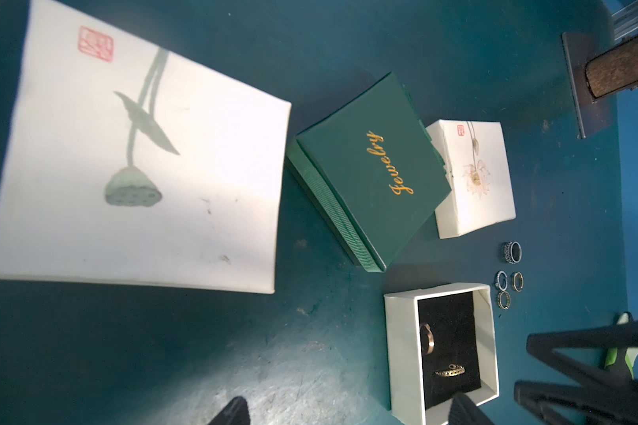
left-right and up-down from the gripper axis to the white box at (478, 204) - right 10.8 centimeters; up 1.5 centimeters
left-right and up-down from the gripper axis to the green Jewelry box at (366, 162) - right 0.9 centimeters; up 5.8 centimeters
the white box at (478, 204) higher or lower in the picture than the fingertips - higher
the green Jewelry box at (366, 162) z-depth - 15.1 centimeters
